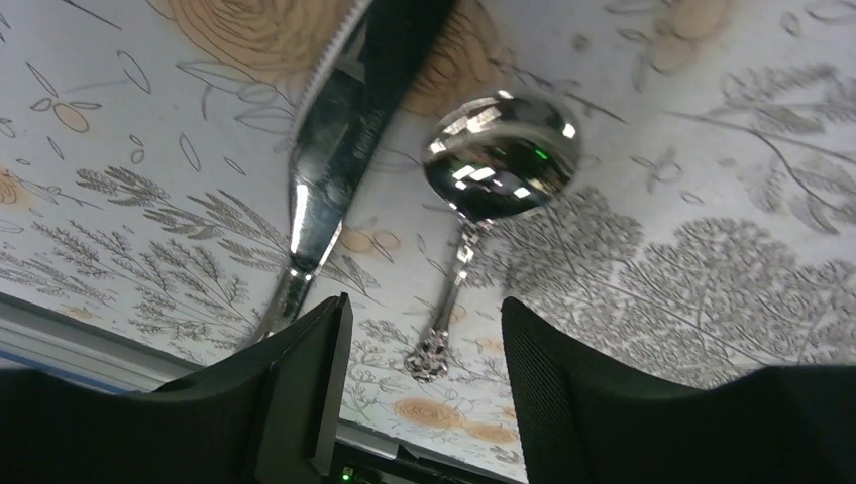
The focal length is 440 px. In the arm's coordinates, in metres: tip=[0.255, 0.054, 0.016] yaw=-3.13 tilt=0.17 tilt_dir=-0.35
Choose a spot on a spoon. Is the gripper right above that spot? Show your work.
Spoon: at (501, 153)
Spot straight below the gripper: (427, 284)
Gap right in the image ≈ 0.019 m
Gap up in the image ≈ 0.067 m
Image right, in the arm's axes = (cos(yaw), sin(yaw)) = (cos(-3.13), sin(-3.13)) = (-1.000, -0.012)
Image up, in the arm's axes = (-sin(yaw), cos(yaw)) = (0.012, -1.000)
Move = gap right * image right + gap up * image up = 0.019 * (-1.000, -0.012) + 0.067 * (0.012, -1.000) = (-0.018, -0.067) m
New position = tip + move = (0.255, 0.054) + (-0.018, -0.067) = (0.237, -0.013) m
Distance to move = sqrt((-0.018)^2 + (-0.067)^2) = 0.069 m
Lined up (within 0.02 m)? 0.069 >= 0.02, so no
